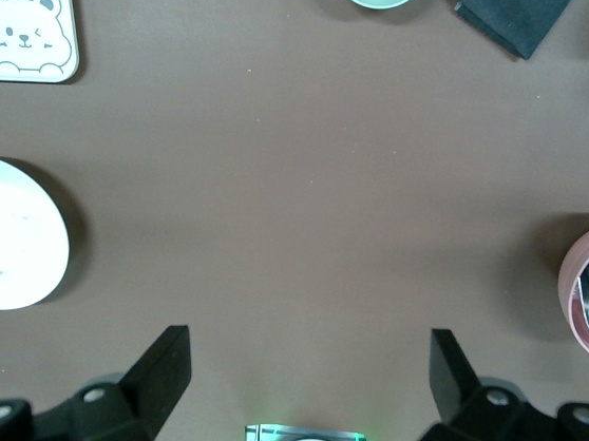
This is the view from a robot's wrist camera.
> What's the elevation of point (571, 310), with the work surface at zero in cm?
9.3
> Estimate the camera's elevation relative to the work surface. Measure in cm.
53.2
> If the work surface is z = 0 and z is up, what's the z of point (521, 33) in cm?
1.6
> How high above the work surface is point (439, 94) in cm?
0.0
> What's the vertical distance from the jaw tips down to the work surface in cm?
38.9
